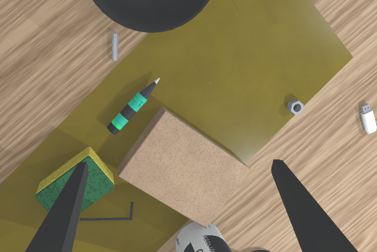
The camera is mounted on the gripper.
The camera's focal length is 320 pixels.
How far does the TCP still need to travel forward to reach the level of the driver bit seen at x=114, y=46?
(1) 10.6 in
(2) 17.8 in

(1)

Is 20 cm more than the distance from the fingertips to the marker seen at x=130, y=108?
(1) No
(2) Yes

(1)

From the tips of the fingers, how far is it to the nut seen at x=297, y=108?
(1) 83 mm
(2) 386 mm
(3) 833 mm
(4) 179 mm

(2)

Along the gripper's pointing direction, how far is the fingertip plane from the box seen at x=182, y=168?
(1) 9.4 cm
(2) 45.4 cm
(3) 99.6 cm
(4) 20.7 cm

(4)

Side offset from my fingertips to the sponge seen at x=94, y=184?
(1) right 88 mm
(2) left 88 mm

(2)

